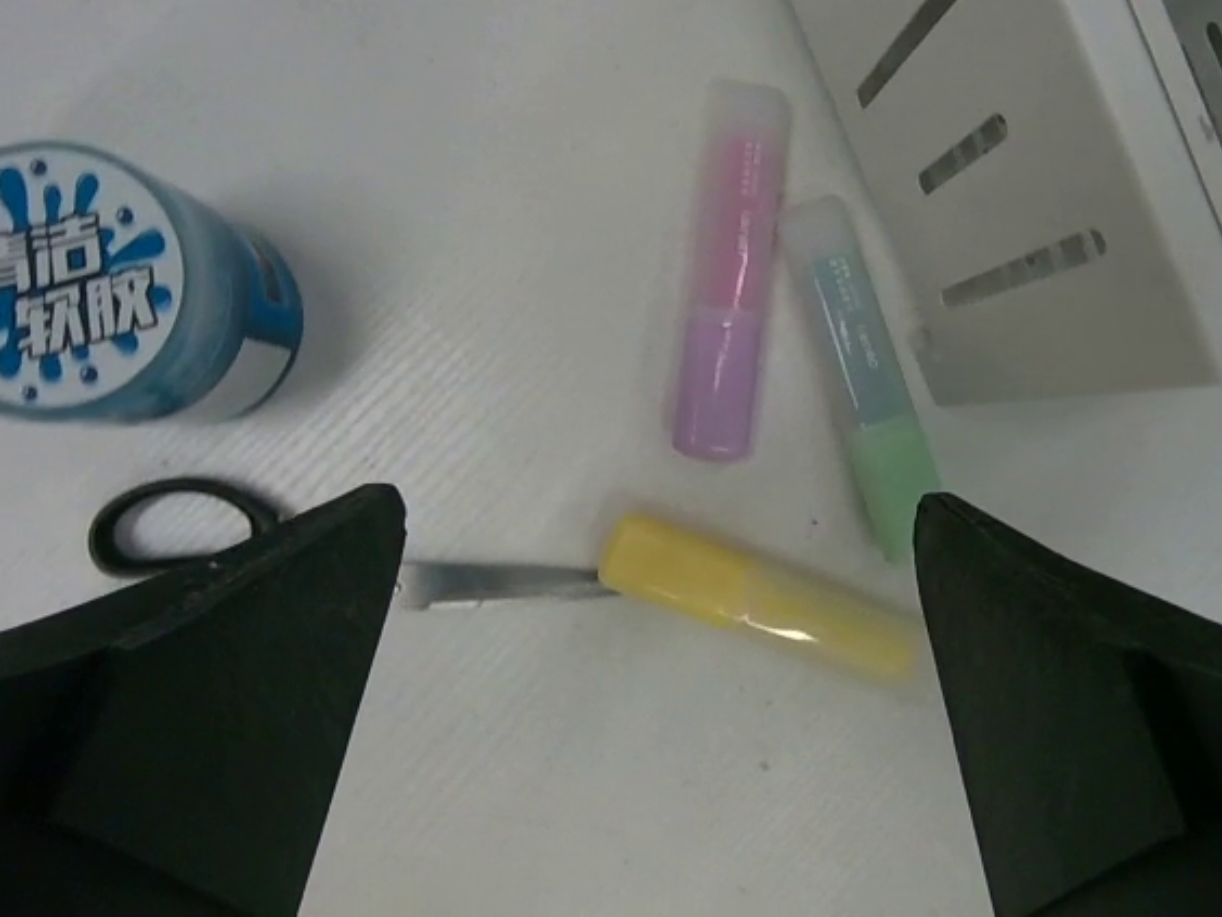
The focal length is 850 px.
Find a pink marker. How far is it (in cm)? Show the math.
Position in the image: (748, 115)
Edges: (709, 458), (752, 85)
Size in pixels = √((752 − 709)² + (458 − 85)²) = 375 px
Actual size ≈ 11.9 cm
Depth = focal length × actual size ÷ size in pixels = 850 × 11.9 ÷ 375 = 27.0 cm
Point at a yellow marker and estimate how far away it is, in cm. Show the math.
Position in the image: (661, 564)
Edges: (607, 545), (917, 656)
Size in pixels = √((917 − 607)² + (656 − 545)²) = 329 px
Actual size ≈ 10.4 cm
Depth = focal length × actual size ÷ size in pixels = 850 × 10.4 ÷ 329 = 26.9 cm
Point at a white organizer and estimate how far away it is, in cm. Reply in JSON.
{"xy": [1110, 87], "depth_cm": 15.0}
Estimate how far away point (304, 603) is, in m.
0.11
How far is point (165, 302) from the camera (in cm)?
19.0
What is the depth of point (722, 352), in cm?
25.5
